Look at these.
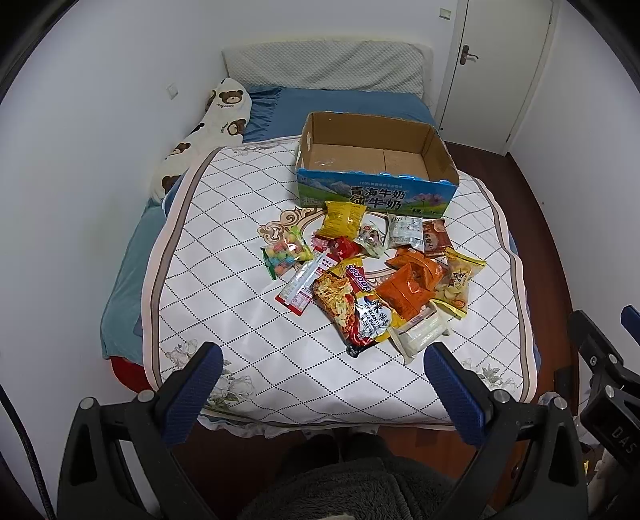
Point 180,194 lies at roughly 45.4cm from the camera.
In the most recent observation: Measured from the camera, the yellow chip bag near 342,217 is 44.9cm away.
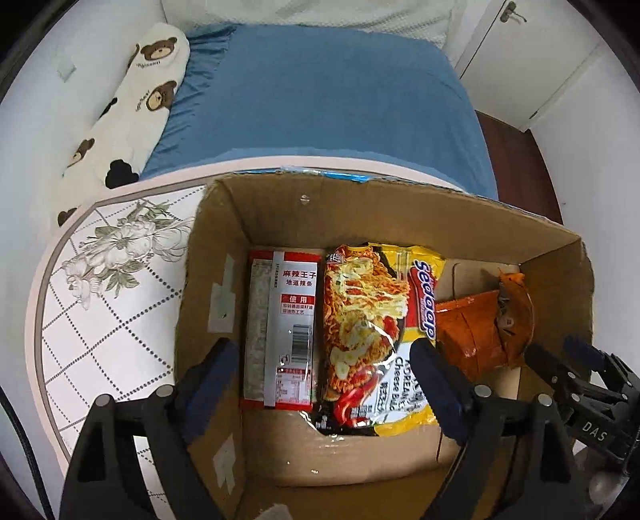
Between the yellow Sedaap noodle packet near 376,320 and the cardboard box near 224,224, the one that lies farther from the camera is the yellow Sedaap noodle packet.
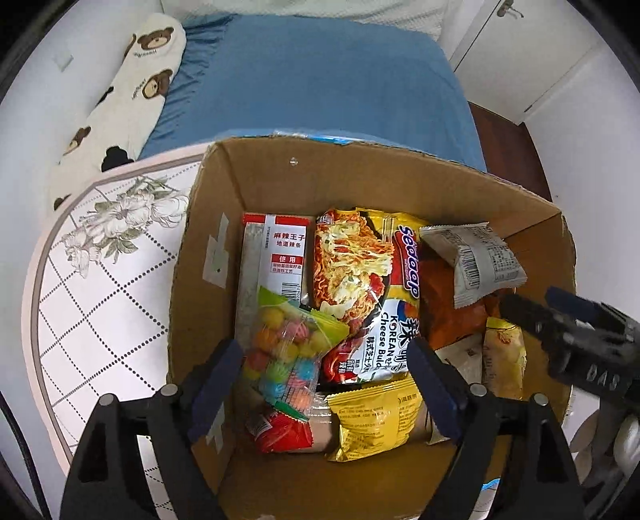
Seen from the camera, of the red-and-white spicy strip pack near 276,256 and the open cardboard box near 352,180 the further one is the red-and-white spicy strip pack.
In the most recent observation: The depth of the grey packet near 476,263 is 17.1cm.
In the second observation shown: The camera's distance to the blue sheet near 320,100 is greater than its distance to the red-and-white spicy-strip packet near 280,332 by 47.6cm.
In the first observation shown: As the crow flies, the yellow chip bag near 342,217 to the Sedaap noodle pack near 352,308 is 16.7cm.
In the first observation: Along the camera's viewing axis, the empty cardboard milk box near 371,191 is 43.8cm out.
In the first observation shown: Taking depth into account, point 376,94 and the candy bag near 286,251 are 163.5cm apart.
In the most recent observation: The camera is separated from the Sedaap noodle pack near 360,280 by 19.1cm.
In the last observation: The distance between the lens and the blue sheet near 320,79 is 66.7cm.
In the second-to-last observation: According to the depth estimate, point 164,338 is 17.7cm from the camera.
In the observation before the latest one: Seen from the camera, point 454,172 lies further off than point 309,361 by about 45.3cm.
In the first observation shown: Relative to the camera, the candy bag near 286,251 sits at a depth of 45.5cm.
